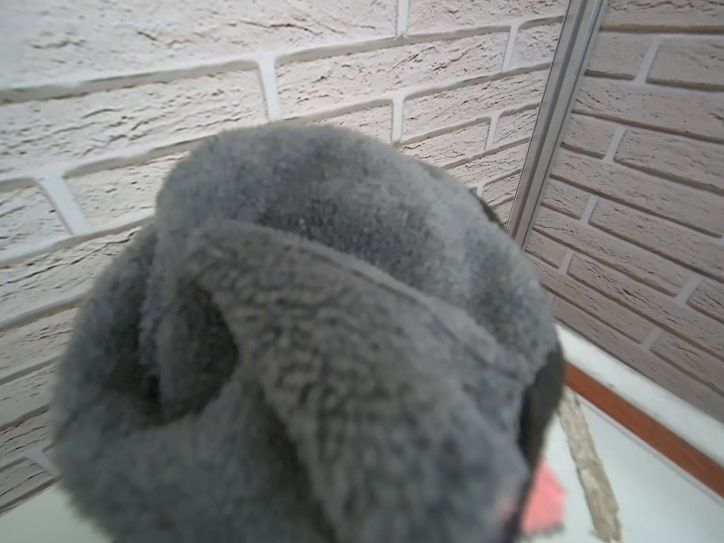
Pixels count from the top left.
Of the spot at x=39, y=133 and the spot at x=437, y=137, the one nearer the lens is the spot at x=39, y=133.
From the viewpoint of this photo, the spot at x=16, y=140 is 199 mm away.
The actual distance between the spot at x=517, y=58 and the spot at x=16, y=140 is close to 498 mm.
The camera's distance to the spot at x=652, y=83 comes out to 396 mm.
